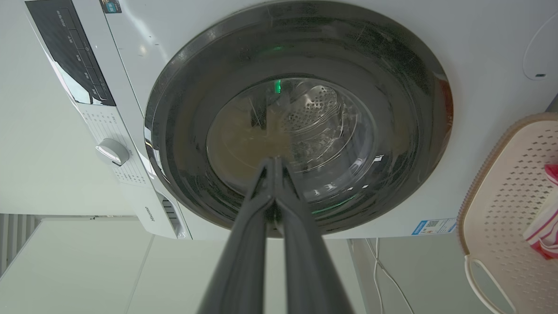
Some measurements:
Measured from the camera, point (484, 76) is 36.1 centimetres away.
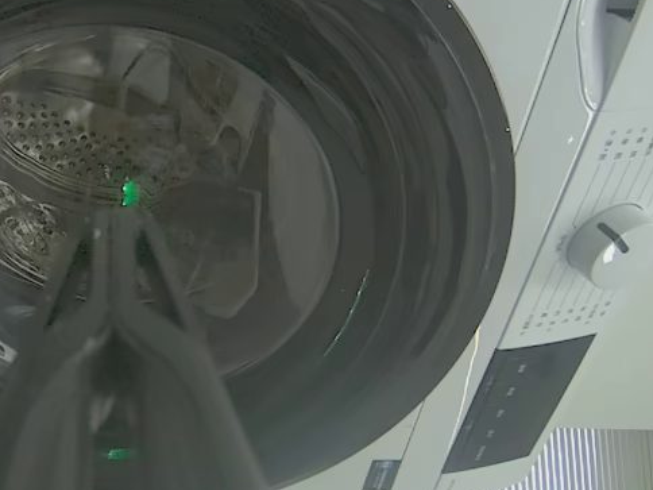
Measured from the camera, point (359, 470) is 67.6 centimetres away.
